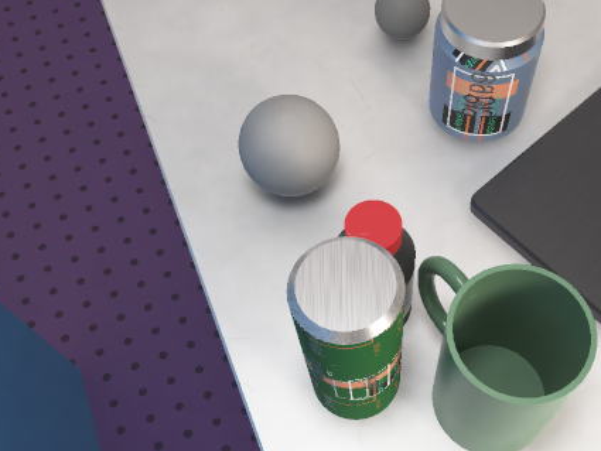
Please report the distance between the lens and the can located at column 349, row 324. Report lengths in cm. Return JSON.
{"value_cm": 29.9}

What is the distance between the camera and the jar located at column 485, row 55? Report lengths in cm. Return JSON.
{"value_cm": 42.8}

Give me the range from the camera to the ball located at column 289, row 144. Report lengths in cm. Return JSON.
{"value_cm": 44.3}

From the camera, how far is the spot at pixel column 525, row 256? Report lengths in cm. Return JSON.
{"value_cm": 44.8}

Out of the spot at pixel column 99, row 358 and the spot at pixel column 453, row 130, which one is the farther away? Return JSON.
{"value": "spot at pixel column 99, row 358"}

